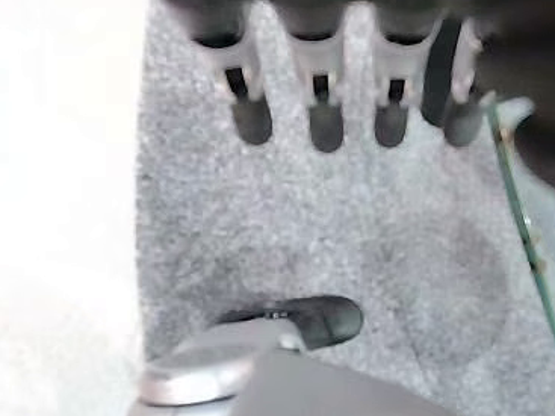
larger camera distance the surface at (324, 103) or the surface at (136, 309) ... The surface at (136, 309)
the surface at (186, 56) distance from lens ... 70.6 centimeters
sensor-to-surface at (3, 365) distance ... 65.7 centimeters
